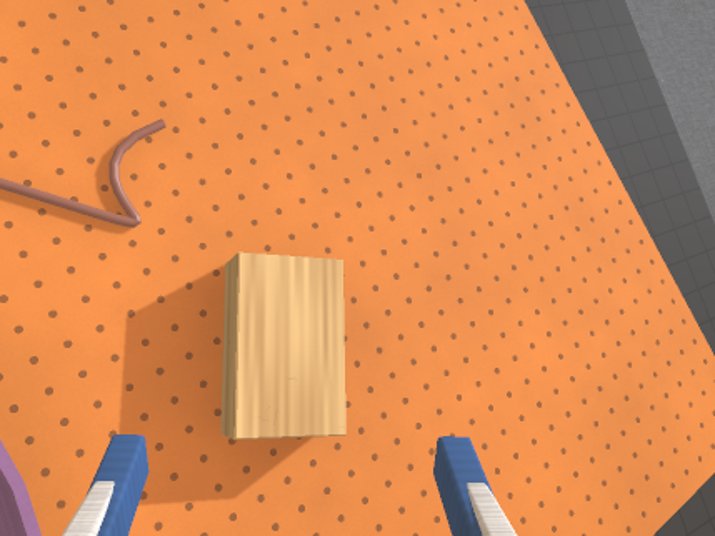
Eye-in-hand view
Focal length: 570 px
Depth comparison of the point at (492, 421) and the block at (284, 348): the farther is the point at (492, 421).
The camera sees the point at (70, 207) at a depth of 18.6 centimetres.
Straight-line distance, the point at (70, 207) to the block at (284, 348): 8.8 centimetres.
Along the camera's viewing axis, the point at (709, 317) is 31.3 centimetres out.
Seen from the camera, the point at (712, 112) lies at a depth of 150.0 centimetres.
